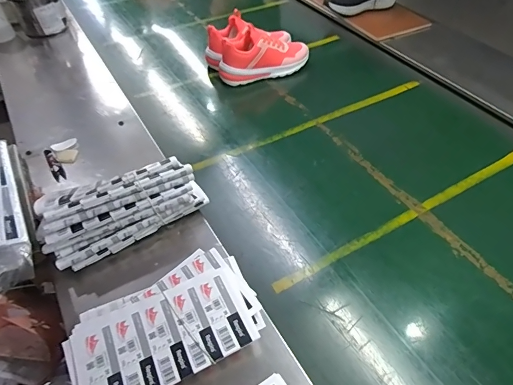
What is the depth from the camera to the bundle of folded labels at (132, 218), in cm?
64.6
